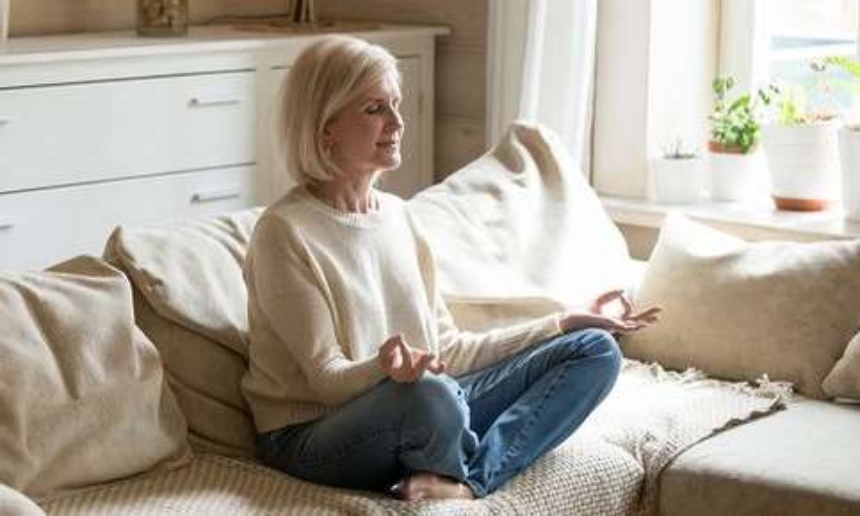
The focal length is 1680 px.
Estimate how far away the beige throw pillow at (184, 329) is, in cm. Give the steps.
Opposite edges: (238, 211), (232, 455)
Actual span ≈ 39.1 cm
Apparent span = sqrt((238 - 232)^2 + (455 - 211)^2) = 244 px
Distance from the camera = focal length * actual span / apparent span = 1680 * 39.1 / 244 = 269.2 cm
